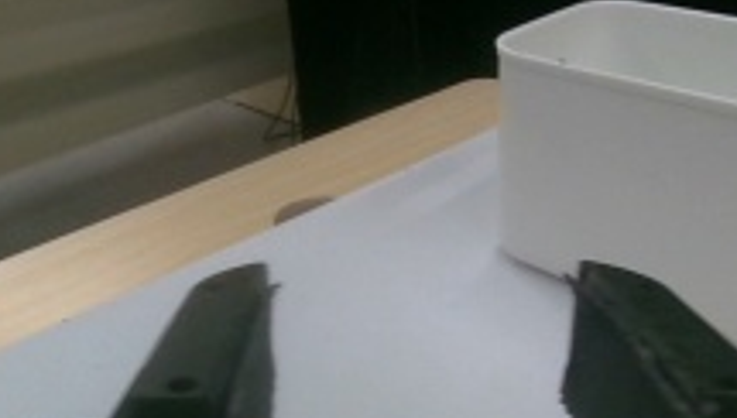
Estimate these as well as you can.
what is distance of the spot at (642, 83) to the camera About 9.9 inches from the camera.
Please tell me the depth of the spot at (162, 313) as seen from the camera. Around 11.7 inches.
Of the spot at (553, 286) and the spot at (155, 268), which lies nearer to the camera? Pretty sure it's the spot at (553, 286).
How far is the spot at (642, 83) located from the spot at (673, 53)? I get 3.8 inches.
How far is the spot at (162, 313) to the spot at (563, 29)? approx 8.2 inches
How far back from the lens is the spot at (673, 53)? Roughly 13.1 inches from the viewpoint.
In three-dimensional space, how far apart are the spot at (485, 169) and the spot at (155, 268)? That's roughly 7.0 inches.
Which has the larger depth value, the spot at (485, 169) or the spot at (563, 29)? That would be the spot at (485, 169).
